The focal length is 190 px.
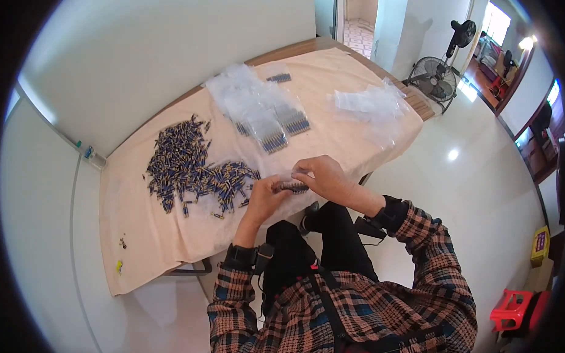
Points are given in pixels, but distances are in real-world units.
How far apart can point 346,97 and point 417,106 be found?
0.933ft

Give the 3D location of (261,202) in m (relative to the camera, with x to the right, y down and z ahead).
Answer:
(-0.041, 0.051, 0.369)

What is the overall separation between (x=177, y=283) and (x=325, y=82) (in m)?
1.26

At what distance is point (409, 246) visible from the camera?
0.28 meters

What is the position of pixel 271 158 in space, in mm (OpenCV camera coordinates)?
(-29, -46, 492)

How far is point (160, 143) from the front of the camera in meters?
0.60

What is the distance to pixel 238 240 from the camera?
0.35 meters

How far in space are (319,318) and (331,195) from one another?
8.18 inches

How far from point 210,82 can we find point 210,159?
1.122 feet

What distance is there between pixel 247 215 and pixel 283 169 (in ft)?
0.51

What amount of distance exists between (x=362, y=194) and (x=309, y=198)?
158 millimetres

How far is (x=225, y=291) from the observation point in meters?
0.31

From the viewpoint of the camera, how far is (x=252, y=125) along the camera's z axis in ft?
1.64

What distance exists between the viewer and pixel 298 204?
0.45 metres

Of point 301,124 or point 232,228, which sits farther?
point 301,124

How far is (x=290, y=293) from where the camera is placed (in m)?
0.42

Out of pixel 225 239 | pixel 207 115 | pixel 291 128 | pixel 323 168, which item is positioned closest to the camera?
pixel 323 168

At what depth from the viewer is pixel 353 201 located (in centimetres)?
30.9

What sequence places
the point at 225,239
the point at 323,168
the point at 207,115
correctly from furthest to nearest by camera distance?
1. the point at 207,115
2. the point at 225,239
3. the point at 323,168

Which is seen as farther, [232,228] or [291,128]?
[291,128]

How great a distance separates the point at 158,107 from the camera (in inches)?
30.22

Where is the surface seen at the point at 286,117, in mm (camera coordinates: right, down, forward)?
(11, -172, 530)

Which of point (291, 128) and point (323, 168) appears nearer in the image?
point (323, 168)
